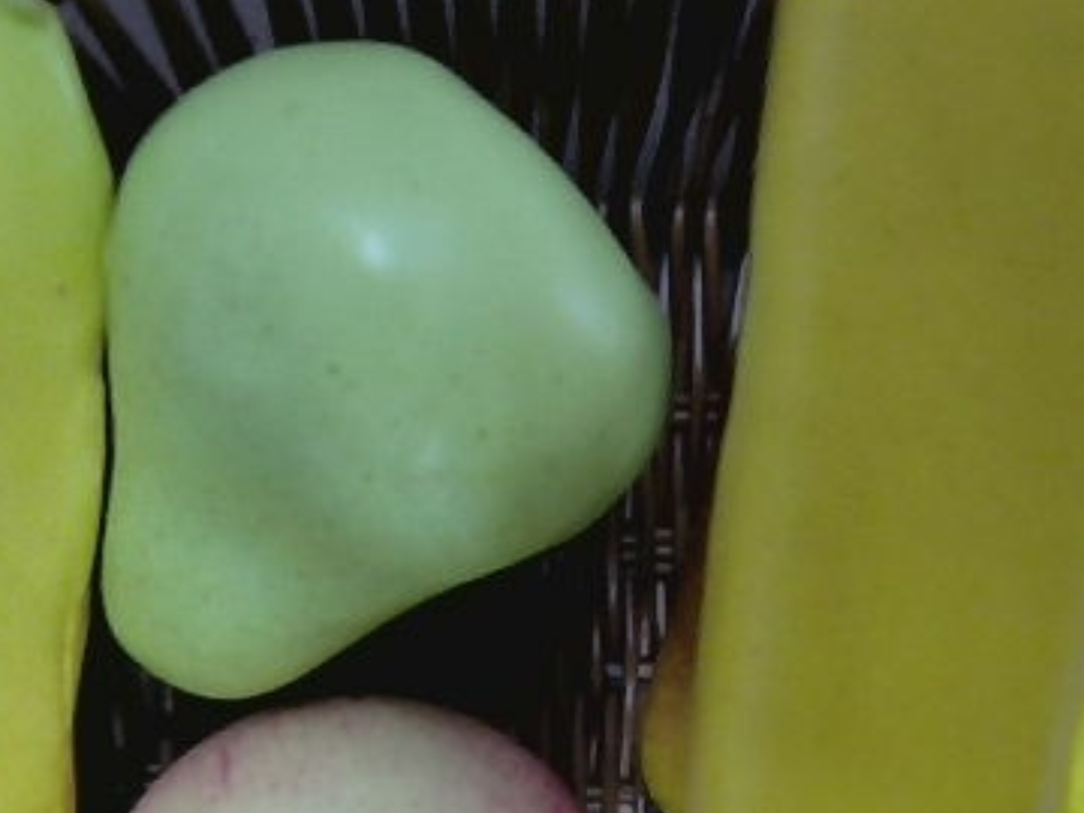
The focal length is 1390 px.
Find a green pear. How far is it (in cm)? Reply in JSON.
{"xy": [392, 347], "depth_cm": 15.5}
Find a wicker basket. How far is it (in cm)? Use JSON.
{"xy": [612, 31], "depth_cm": 19.5}
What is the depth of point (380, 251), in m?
0.152
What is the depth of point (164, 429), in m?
0.169
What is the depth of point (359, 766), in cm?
19.0
